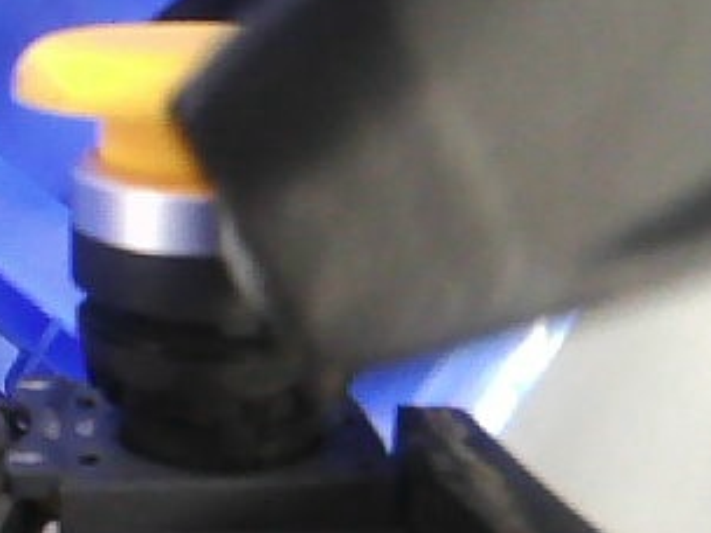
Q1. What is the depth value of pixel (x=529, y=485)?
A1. The depth is 9.9 centimeters.

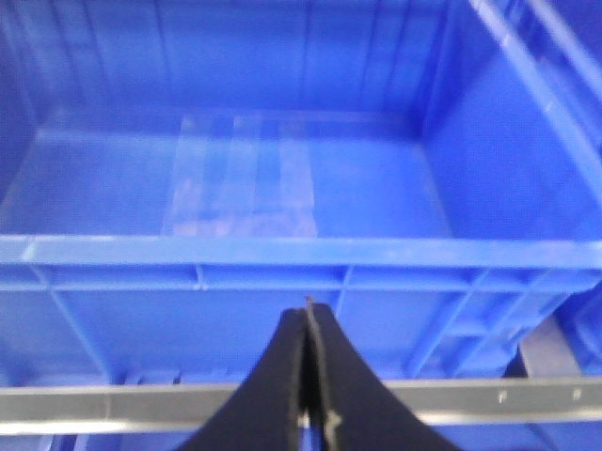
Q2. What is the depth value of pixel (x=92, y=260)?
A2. The depth is 19.4 centimeters.

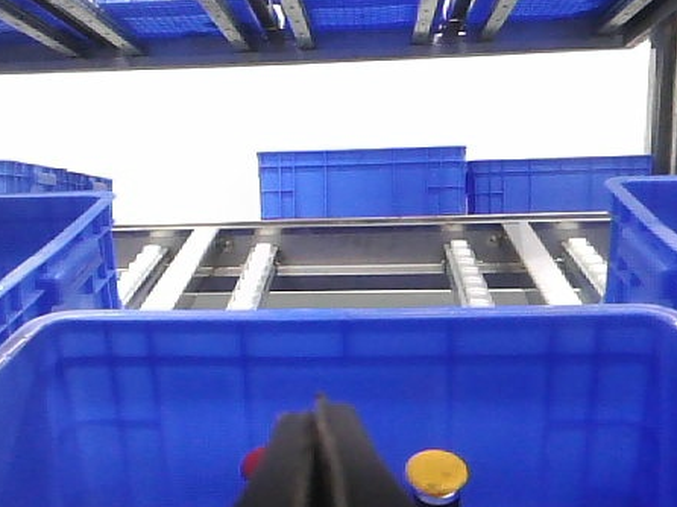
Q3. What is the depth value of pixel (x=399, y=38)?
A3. The depth is 209.1 centimeters.

